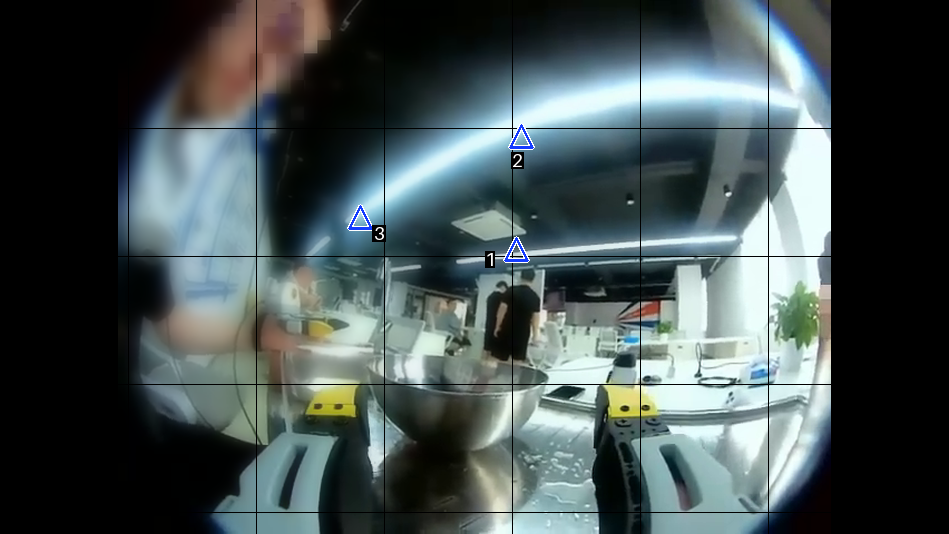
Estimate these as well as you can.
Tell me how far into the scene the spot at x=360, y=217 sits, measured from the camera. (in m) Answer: 3.75
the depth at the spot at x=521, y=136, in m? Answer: 2.03
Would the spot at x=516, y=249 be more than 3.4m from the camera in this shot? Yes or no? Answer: Yes
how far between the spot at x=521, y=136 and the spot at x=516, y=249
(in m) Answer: 2.73
